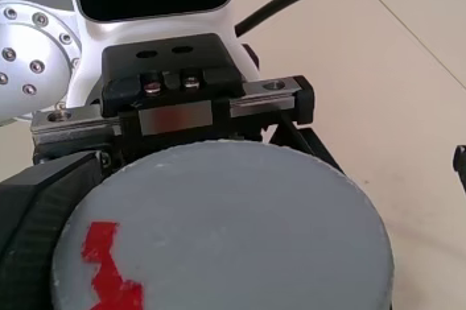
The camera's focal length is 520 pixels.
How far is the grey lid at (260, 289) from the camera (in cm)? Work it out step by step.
True size ~ 4.4 cm
Opposite edges: (52, 289), (391, 289)
Size in pixels = 391 - 52 = 339 px
Depth = focal length * true size / size in pixels = 520 * 4.4 / 339 = 6.7 cm
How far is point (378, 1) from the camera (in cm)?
54.4
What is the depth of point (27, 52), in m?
0.213
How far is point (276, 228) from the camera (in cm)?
7.5
